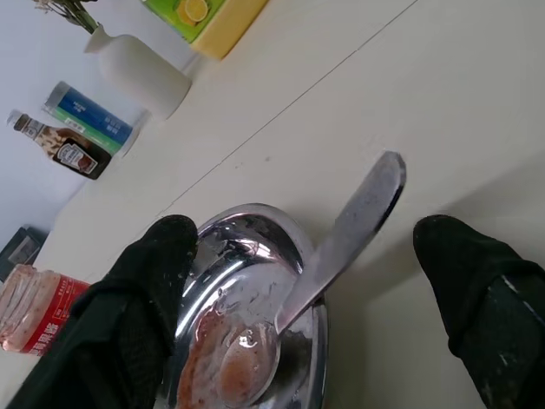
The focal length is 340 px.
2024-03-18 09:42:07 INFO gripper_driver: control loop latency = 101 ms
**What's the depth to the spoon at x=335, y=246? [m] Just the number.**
0.097

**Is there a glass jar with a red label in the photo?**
Yes, there is.

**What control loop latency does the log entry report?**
The log entry reports a control loop latency of 101 ms.

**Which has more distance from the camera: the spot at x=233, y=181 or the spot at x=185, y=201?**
spot at x=185, y=201

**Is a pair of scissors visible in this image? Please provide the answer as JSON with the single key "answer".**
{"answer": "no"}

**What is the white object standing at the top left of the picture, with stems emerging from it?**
It is a white vase holding dried stems or flowers.

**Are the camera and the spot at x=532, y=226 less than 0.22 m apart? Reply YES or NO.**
YES

